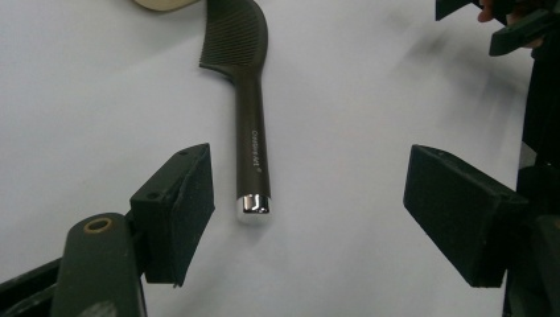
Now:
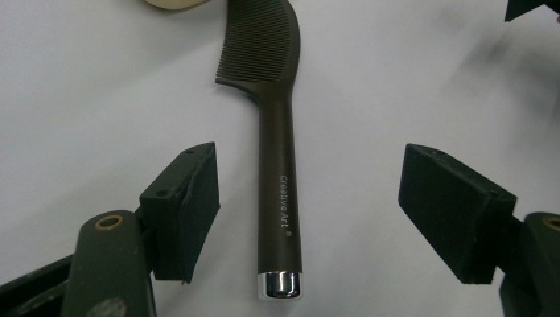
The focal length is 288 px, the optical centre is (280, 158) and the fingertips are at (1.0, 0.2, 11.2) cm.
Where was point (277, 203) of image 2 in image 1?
[250, 150]
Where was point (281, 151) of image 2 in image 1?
[253, 115]
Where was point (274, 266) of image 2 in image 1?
[248, 191]
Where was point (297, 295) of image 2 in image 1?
[267, 212]
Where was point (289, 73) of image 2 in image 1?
[259, 58]
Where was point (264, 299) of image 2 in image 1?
[242, 217]
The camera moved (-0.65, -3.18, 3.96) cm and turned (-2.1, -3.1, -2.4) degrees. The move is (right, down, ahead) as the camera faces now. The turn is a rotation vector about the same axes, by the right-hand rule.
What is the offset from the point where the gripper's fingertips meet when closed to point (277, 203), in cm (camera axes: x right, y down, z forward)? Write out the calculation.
In image 1: (250, 150)
Lens distortion: small
Without the rotation = (250, 150) rotated by (2.1, 3.1, 2.4) degrees = (266, 139)
Parallax in y = 139 − 203 = -64 px
Pixels from centre = 139 − 158 = -19 px
Depth = (focal length × move down − pixels from centre × move ahead) / parallax = (288 × (-3.18) − (-19) × 3.96) / (-64) = (-915.84 − (-75.24)) / (-64) = -840.6 / (-64) = 13.1 cm
Right of the camera = (x − centre x) × depth / focal length = (277 − 280) × 13.1 / 288 = -0.1 cm
Down from the camera = (y − centre y) × depth / focal length = (203 − 158) × 13.1 / 288 = 2.0 cm
From the fingertips = (right, down, depth) − fingertips = (-0.1, 2.0, 13.1) − (1.0, 0.2, 11.2) = (-1.1, 1.8, 1.9) cm
If I closed now, would that point be between the fingertips? no
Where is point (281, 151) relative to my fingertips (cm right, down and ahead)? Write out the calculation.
In image 1: (253, 115)
Lens distortion: small
Without the rotation = (253, 115) rotated by (2.1, 3.1, 2.4) degrees = (271, 104)
Parallax in y = 104 − 151 = -47 px
Pixels from centre = 104 − 158 = -54 px
Depth = (focal length × move down − pixels from centre × move ahead) / parallax = (288 × (-3.18) − (-54) × 3.96) / (-47) = (-915.84 − (-213.84)) / (-47) = -702 / (-47) = 14.9 cm
Right of the camera = (x − centre x) × depth / focal length = (281 − 280) × 14.9 / 288 = 0.1 cm
Down from the camera = (y − centre y) × depth / focal length = (151 − 158) × 14.9 / 288 = -0.4 cm
From the fingertips = (right, down, depth) − fingertips = (0.1, -0.4, 14.9) − (1.0, 0.2, 11.2) = (-0.9, -0.6, 3.7) cm
If I closed now, would that point be between the fingertips? no
